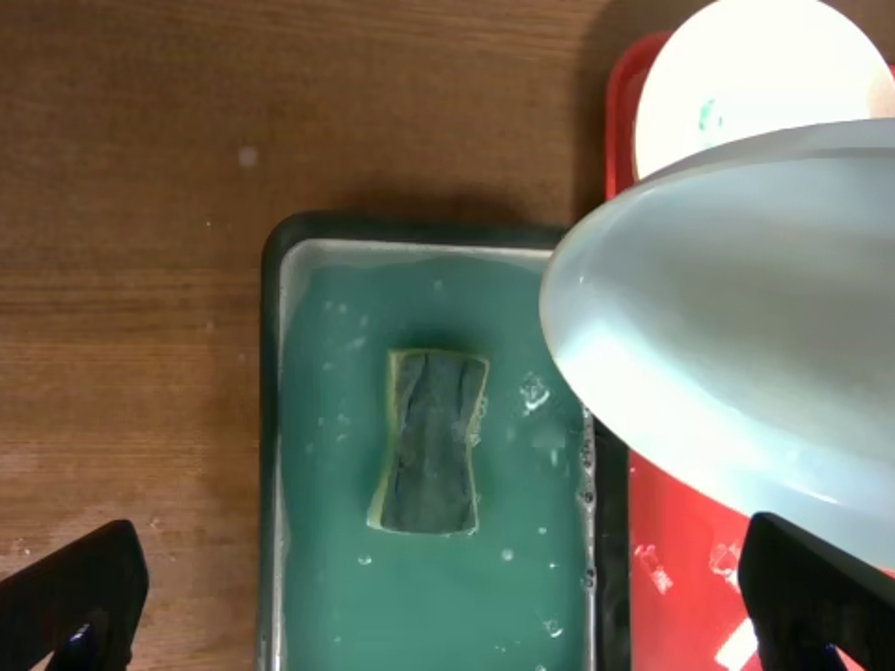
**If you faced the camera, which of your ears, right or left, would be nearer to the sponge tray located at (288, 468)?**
right

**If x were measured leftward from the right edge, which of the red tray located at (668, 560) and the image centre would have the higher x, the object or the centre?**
the centre

